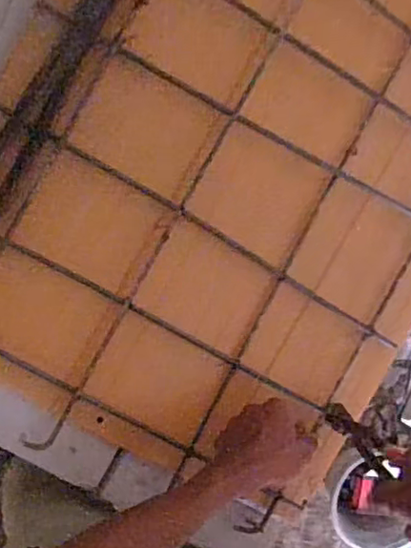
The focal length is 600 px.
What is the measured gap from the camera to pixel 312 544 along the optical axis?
5.001 feet

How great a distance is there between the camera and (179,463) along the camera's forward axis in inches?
26.04

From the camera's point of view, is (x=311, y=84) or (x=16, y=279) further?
(x=311, y=84)

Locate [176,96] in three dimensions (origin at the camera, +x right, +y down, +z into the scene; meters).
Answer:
(-0.034, -0.181, 0.672)

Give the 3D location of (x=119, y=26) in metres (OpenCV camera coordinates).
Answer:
(-0.092, -0.248, 0.659)

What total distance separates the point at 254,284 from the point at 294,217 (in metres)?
0.085

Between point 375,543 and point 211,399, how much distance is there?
3.302ft

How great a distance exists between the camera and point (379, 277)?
0.722 m

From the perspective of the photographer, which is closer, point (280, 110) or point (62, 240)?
point (62, 240)

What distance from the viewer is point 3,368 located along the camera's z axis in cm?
62.1

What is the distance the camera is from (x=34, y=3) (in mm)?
635

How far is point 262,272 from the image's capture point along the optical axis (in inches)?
26.99

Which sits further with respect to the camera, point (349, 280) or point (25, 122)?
point (349, 280)

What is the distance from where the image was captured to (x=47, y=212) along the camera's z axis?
633mm

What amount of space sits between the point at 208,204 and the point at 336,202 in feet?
0.475

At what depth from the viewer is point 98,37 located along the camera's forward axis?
2.143ft

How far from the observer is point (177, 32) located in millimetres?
671

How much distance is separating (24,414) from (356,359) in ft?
1.250

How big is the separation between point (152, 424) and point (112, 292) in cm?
15.4

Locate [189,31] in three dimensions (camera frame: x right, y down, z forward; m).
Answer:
(-0.021, -0.245, 0.673)

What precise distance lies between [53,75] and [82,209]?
0.444 ft
